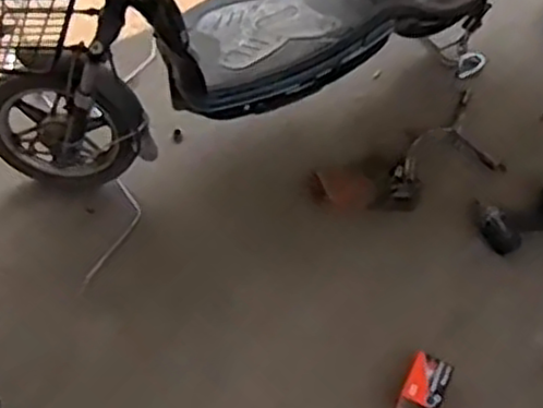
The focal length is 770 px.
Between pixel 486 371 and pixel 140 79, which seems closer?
pixel 486 371

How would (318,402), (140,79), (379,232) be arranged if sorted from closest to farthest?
(318,402) < (379,232) < (140,79)

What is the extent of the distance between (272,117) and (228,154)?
4.99 inches

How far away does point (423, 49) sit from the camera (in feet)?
6.058

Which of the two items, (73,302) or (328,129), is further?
(328,129)

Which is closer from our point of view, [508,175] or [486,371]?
[486,371]

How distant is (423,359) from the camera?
1.455 metres

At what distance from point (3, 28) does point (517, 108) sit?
3.711 feet

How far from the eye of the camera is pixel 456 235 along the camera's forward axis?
1617 mm

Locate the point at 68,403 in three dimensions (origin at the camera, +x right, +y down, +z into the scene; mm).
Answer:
(-382, 375, 1420)

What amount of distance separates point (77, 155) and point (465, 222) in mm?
809

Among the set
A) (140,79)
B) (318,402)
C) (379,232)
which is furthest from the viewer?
(140,79)

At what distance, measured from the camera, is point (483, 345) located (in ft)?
4.966

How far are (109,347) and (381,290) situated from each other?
0.554 meters

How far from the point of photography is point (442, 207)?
64.61 inches

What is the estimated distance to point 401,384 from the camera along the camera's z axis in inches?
57.62

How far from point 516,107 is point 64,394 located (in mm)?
1166

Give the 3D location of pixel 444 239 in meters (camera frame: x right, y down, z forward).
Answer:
(0.355, 0.073, 1.613)

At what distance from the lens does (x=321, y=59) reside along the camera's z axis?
1537 mm

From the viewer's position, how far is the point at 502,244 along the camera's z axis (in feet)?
5.206

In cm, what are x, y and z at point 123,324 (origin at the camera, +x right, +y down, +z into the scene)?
(-29.4, 24.0, 151.1)

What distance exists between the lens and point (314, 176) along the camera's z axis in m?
1.658

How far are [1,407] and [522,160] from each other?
117.9cm
